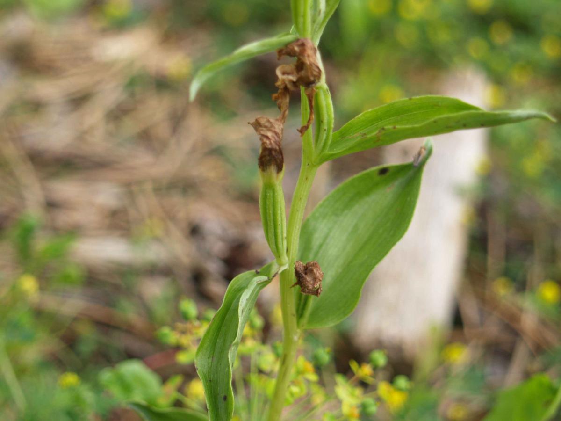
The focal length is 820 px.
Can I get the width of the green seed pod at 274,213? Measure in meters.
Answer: 0.006 meters
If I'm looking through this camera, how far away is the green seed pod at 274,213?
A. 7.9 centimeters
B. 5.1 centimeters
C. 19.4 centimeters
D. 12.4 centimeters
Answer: C
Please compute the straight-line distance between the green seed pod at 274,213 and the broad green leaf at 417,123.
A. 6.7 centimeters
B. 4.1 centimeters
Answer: B
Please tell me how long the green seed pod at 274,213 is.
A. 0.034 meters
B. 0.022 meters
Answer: B
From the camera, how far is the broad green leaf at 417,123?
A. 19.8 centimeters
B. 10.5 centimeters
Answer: A
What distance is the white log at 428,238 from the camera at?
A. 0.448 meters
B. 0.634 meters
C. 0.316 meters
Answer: A
